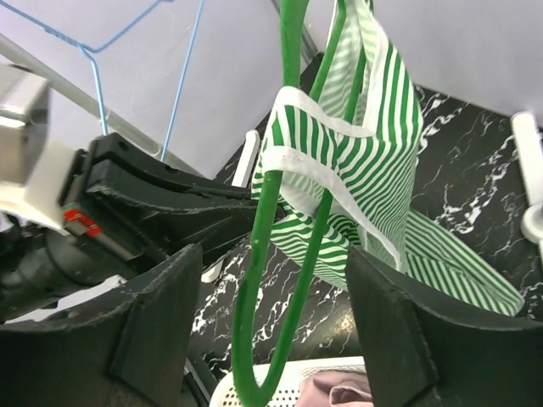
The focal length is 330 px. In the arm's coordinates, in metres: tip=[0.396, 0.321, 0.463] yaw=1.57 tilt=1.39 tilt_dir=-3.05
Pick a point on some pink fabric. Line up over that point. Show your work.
Pink fabric: pixel (338, 389)
Where the gripper would land: (410, 345)
Offset right in the image ≈ -0.095 m
Offset up in the image ≈ -0.058 m
Image right, in the arm's axes = (cos(yaw), sin(yaw)) = (cos(1.57), sin(1.57)) = (0.001, 1.000)
Image up, in the arm's axes = (-sin(yaw), cos(yaw)) = (-1.000, 0.001)
Move = offset right * image right + offset up * image up = -0.095 * (0.001, 1.000) + (-0.058) * (-1.000, 0.001) = (0.058, -0.095) m
Goal = tip + move = (0.396, 0.321) + (0.058, -0.095) = (0.454, 0.226) m
Length of the move = sqrt(0.058^2 + (-0.095)^2) = 0.111 m
Lined up before moving (within 0.02 m)? 0.111 >= 0.02, so no
